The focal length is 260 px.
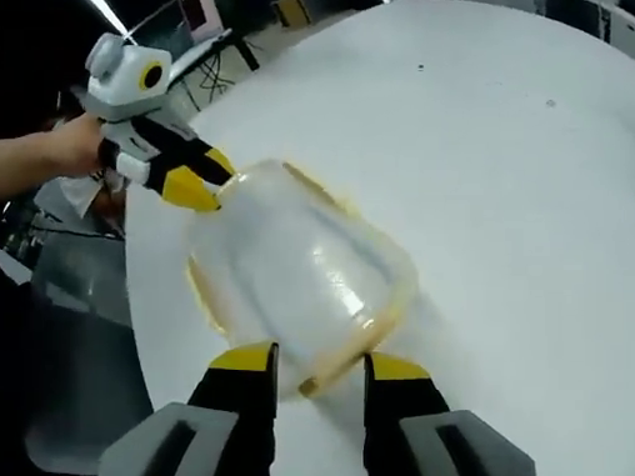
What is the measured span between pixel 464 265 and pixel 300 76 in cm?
48.7

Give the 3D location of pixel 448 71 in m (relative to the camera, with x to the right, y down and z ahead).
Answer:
(0.200, -0.252, 0.309)

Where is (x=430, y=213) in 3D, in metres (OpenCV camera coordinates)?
(0.097, -0.021, 0.213)

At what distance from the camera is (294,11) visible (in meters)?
3.560

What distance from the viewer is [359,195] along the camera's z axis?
0.254 meters

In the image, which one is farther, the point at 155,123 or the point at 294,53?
the point at 294,53

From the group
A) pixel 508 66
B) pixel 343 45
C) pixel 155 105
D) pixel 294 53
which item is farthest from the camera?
pixel 294 53

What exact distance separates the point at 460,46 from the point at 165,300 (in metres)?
0.632

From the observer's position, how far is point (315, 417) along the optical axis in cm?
16.5

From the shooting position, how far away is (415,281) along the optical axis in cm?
19.0

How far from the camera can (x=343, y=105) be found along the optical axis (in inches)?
13.82

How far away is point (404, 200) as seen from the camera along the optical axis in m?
0.230

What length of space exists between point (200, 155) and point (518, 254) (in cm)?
28.7

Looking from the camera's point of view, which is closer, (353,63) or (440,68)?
(440,68)

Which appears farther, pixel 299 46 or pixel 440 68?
pixel 299 46

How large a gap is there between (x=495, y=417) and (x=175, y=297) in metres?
0.343

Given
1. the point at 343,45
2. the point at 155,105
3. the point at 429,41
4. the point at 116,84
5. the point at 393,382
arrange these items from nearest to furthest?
the point at 393,382
the point at 116,84
the point at 155,105
the point at 429,41
the point at 343,45

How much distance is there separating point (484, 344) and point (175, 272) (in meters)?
0.343

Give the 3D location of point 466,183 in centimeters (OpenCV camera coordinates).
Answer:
(13.7, -5.0, 21.2)

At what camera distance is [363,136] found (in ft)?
0.975

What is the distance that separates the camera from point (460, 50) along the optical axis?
1.092 feet

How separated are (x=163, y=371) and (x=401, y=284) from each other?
0.272 m

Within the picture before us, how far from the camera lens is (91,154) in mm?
171
